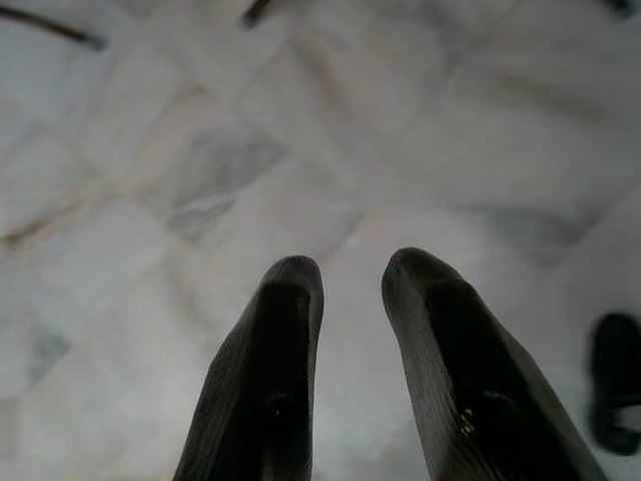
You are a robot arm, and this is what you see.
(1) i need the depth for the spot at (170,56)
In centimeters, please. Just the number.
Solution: 82.5
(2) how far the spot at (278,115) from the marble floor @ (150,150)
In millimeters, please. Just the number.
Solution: 269
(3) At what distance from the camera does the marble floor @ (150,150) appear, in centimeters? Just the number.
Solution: 81.2
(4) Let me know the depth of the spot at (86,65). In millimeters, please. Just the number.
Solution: 858
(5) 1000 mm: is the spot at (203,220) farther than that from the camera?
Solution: no
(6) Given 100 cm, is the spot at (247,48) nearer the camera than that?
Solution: yes
